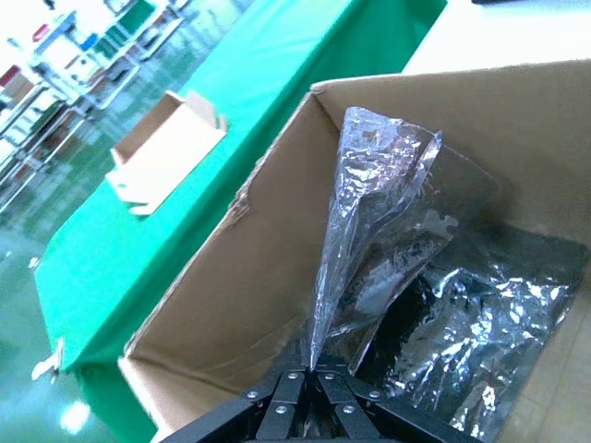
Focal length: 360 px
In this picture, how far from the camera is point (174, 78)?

4.564 m, roughly.

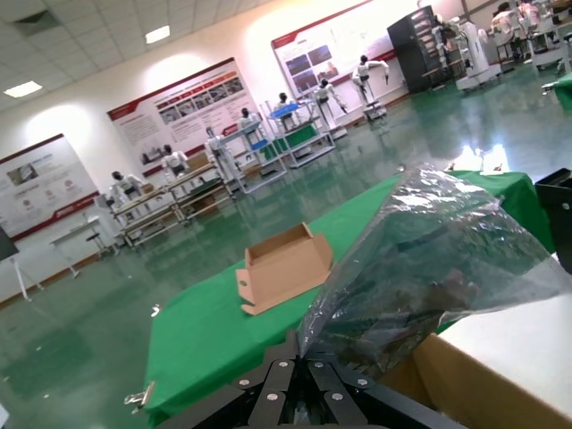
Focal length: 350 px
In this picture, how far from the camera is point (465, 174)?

1.175 m, roughly.

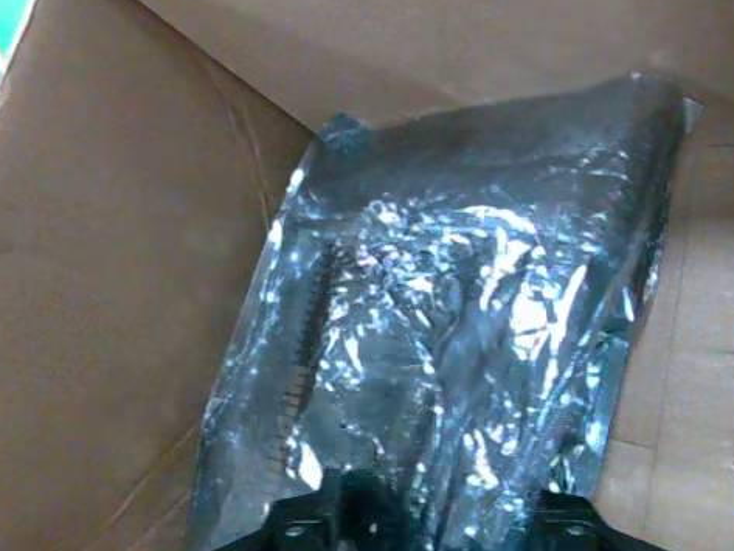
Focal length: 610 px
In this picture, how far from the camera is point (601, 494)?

0.213 m, roughly.

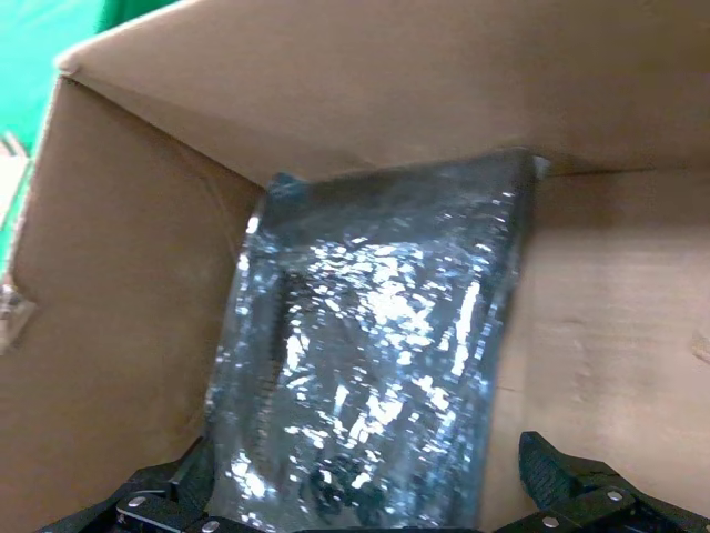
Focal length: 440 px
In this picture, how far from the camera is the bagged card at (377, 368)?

0.214 m, roughly.

